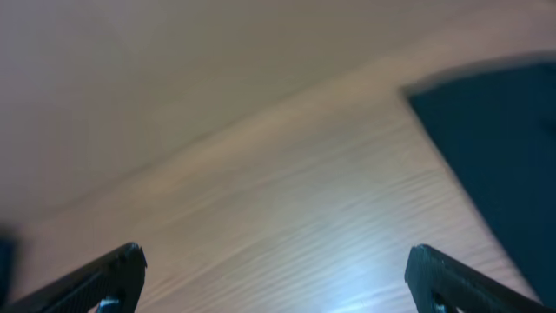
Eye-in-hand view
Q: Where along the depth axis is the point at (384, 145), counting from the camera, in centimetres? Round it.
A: Roughly 45 centimetres.
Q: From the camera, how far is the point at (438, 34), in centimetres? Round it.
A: Roughly 53 centimetres.
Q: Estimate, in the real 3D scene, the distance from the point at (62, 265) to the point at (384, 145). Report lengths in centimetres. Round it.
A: Roughly 66 centimetres.
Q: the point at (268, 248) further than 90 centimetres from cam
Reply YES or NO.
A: NO.
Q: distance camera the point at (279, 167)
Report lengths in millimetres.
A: Roughly 503 millimetres.
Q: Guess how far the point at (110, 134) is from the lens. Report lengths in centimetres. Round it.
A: Roughly 52 centimetres.
